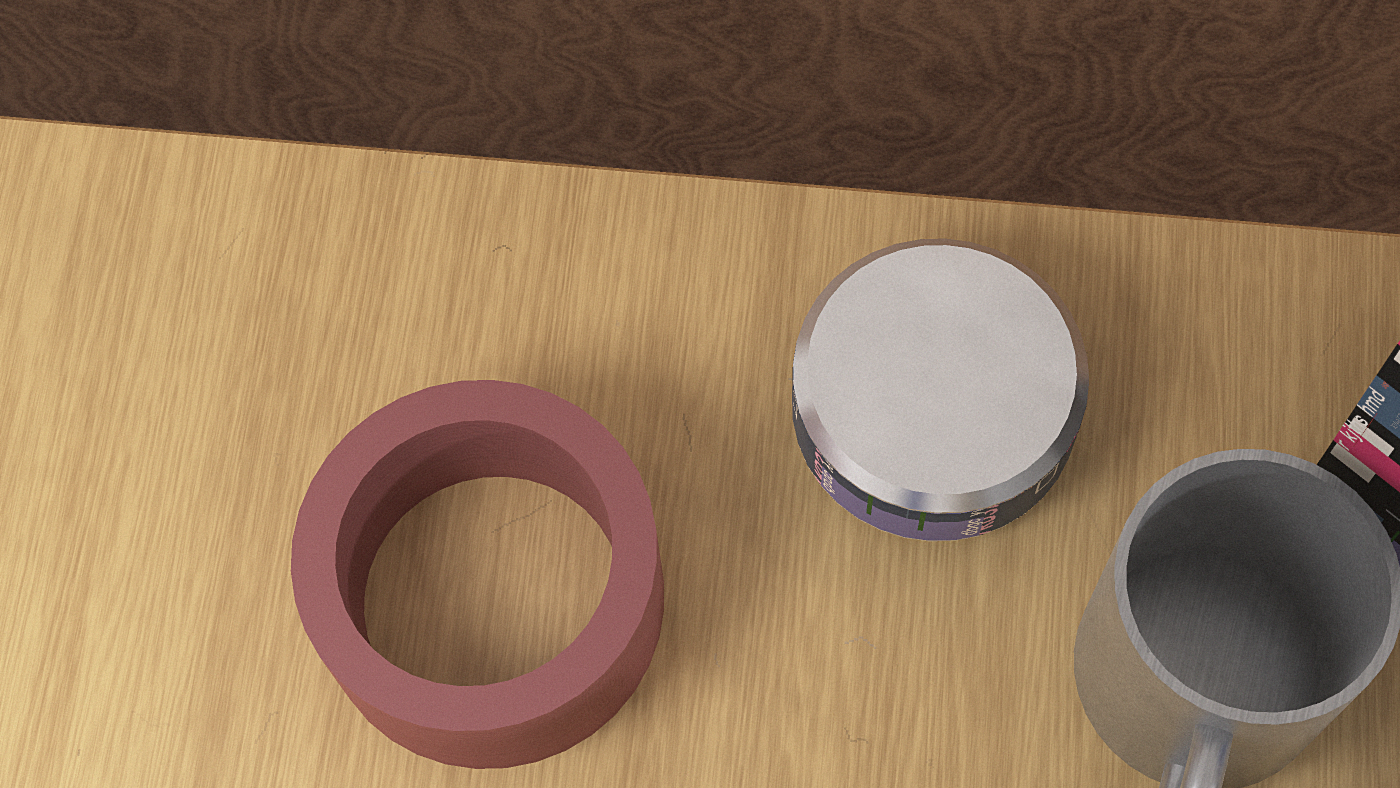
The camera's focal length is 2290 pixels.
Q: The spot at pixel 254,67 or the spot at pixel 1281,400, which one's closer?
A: the spot at pixel 1281,400
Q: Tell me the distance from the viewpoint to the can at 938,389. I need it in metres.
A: 0.652 metres
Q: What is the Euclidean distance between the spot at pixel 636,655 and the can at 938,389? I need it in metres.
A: 0.114 metres
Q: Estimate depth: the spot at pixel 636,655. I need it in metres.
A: 0.635 metres
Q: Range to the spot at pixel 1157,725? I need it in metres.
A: 0.600 metres
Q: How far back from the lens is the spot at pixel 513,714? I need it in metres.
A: 0.608 metres
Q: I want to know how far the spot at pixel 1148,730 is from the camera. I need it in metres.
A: 0.609 metres
